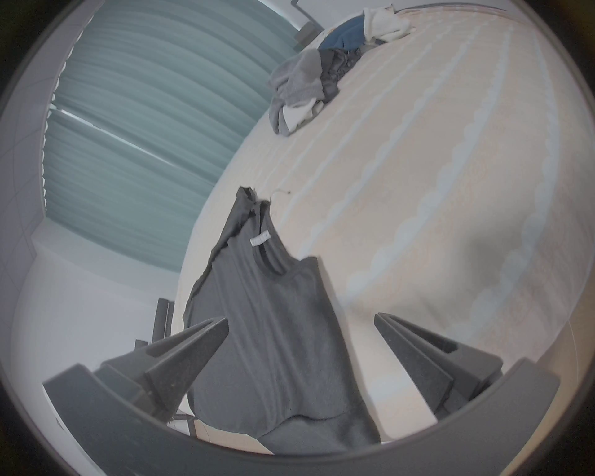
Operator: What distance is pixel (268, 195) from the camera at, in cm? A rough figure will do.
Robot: ~31 centimeters
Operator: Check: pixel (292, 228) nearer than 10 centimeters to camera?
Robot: No
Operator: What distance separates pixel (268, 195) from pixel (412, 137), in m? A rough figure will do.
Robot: ~0.26 meters
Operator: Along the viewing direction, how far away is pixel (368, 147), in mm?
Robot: ~164 millimeters
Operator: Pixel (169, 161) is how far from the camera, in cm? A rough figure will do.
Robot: ~122 centimeters
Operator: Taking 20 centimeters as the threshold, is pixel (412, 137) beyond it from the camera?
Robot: No
